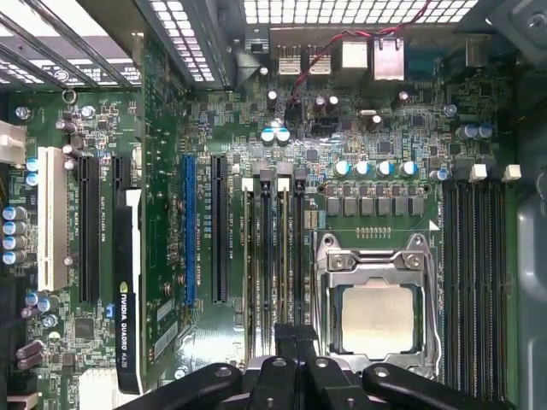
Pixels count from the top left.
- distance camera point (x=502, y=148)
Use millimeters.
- roughly 213 mm
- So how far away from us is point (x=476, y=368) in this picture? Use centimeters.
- roughly 20.7 cm
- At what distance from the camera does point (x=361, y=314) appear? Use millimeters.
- roughly 204 mm
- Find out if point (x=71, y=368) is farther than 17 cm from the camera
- yes
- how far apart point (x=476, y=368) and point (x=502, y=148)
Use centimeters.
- roughly 13.9 cm
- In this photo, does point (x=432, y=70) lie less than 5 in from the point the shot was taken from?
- no
